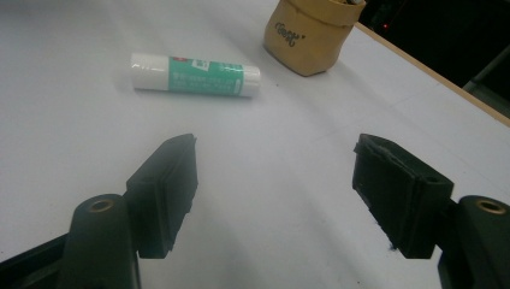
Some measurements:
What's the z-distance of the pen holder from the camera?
9.5 in.

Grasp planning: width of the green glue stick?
0.9 in.

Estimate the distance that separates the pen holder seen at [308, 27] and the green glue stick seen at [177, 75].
5.2 in.

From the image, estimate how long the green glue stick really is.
3.7 in.

